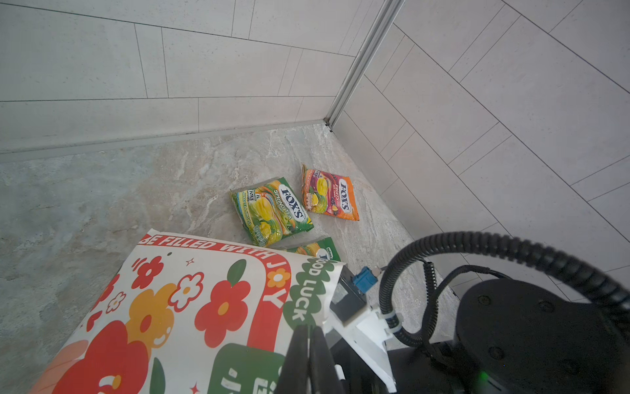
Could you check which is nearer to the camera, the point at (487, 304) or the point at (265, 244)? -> the point at (487, 304)
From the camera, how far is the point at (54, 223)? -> 13.2 in
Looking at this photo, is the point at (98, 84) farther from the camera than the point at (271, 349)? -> yes
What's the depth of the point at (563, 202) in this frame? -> 17.8 in
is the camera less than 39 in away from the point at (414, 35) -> yes
